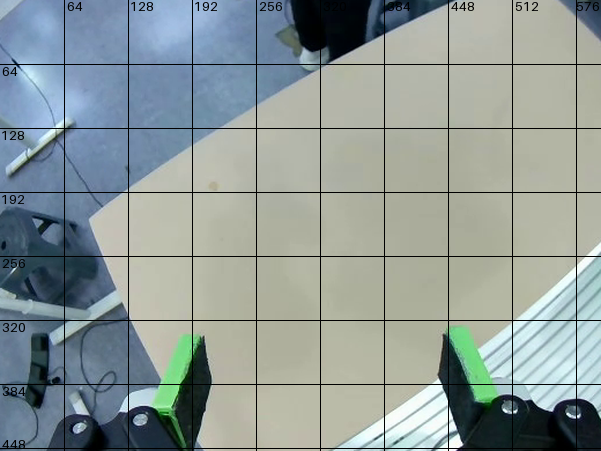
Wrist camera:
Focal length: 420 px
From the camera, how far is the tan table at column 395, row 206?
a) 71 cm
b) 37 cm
a)
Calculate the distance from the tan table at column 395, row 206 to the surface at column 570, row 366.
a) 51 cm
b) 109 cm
a)
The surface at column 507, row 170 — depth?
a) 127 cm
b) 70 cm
b)
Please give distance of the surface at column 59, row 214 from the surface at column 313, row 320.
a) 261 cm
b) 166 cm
b)
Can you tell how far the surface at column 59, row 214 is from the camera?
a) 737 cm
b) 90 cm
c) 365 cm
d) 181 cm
d)
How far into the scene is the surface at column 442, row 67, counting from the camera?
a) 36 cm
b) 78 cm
b)
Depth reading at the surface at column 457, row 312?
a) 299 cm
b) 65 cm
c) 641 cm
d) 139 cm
b)
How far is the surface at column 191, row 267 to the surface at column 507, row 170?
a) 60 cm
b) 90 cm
a)
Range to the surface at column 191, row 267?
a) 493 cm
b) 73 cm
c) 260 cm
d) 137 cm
b)
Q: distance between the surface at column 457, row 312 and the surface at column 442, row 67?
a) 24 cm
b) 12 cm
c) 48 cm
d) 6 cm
c)
